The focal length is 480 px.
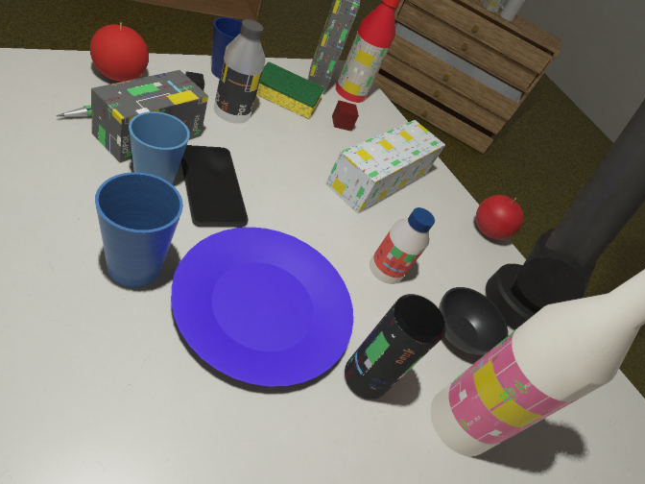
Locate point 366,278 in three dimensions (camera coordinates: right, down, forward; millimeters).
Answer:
(58, 48, 633)

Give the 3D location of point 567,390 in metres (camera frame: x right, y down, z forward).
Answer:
(0.202, 0.122, 0.396)

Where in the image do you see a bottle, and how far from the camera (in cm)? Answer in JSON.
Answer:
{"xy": [368, 52], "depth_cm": 84.4}

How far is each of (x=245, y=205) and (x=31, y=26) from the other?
1818 mm

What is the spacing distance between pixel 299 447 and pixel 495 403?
0.623ft

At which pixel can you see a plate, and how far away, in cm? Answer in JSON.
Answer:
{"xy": [262, 306], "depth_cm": 54.4}

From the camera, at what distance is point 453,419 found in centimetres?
49.6

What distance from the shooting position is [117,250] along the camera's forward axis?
0.454 m

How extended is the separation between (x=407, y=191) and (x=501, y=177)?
1.757 metres

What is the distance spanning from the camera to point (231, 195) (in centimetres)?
63.5

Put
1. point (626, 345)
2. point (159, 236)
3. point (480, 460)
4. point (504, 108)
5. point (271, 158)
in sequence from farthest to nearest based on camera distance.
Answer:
point (504, 108), point (271, 158), point (480, 460), point (159, 236), point (626, 345)

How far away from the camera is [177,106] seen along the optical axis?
24.46 inches

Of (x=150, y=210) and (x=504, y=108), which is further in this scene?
(x=504, y=108)

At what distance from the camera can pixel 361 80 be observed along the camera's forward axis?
88.3cm

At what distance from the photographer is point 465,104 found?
2.342 metres

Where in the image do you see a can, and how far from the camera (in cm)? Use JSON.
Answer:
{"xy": [394, 346], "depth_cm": 44.2}

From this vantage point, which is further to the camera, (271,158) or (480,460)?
(271,158)

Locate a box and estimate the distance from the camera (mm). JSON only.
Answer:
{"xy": [383, 164], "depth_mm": 697}

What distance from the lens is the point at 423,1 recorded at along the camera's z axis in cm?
221.0

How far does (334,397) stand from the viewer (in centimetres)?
50.7

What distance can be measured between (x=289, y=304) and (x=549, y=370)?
28.1 centimetres
